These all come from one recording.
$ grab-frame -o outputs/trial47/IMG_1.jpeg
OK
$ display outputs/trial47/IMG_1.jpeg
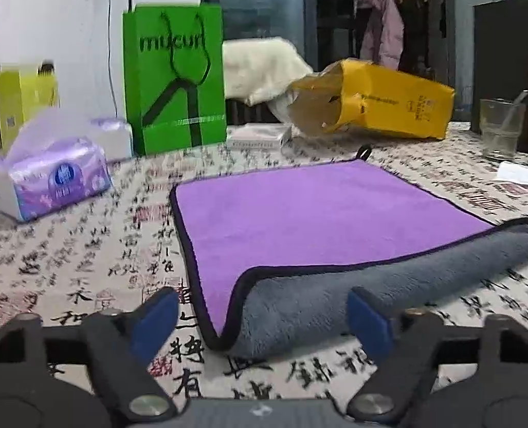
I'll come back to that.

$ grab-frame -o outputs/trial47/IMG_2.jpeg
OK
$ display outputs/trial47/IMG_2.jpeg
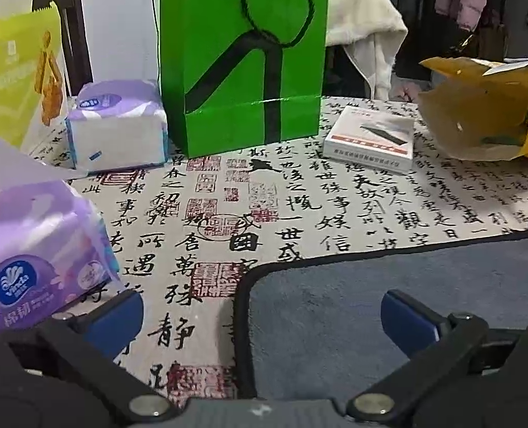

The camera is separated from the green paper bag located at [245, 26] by 0.358 metres.
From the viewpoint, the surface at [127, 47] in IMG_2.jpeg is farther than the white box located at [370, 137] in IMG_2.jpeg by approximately 0.991 metres.
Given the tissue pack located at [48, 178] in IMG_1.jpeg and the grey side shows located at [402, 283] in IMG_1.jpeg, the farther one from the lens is the tissue pack.
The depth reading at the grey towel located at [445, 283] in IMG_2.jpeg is 0.240 metres.
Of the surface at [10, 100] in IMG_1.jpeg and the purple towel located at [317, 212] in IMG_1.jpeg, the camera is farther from the surface at [10, 100] in IMG_1.jpeg.
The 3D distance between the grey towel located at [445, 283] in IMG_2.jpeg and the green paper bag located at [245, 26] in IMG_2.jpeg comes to 0.301 metres.
